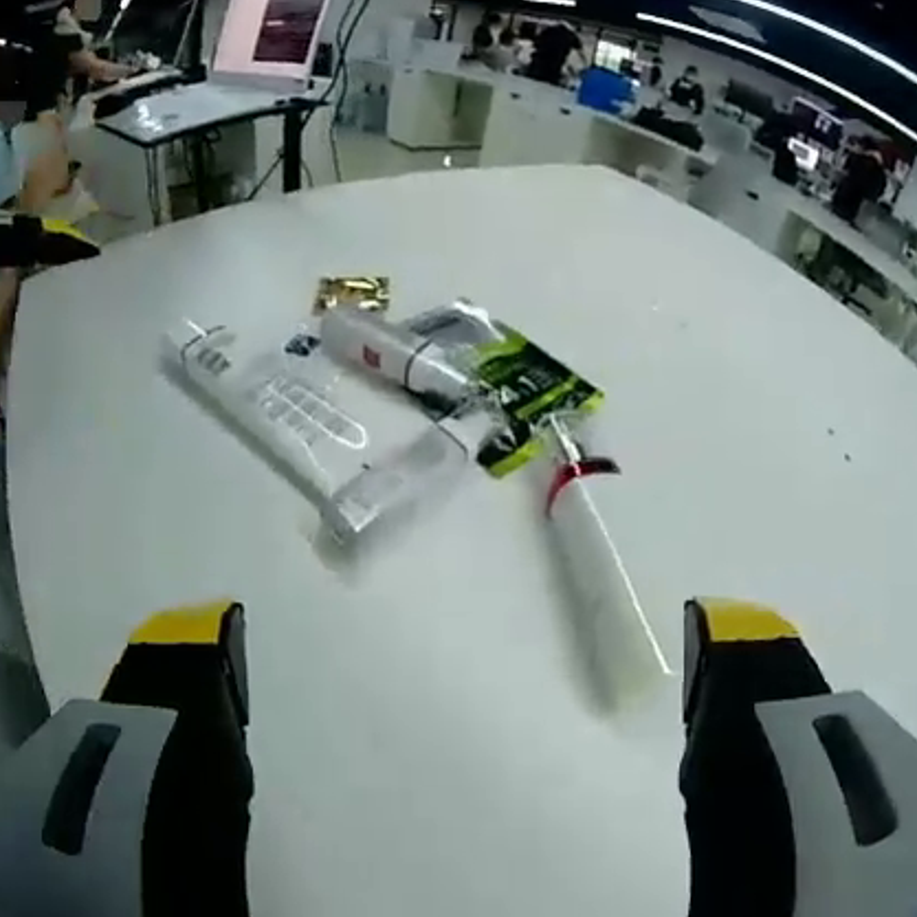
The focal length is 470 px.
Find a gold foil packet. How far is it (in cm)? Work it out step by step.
Location: (368, 291)
Edges: (317, 293), (390, 293)
Size in the image = 390 - 317 = 73 px
Real size ≈ 6.5 cm
Depth = focal length · real size / size in the image = 470 · 6.5 / 73 = 41.8 cm
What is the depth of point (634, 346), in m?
0.415
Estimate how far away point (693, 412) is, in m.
0.360
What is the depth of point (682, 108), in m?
3.995
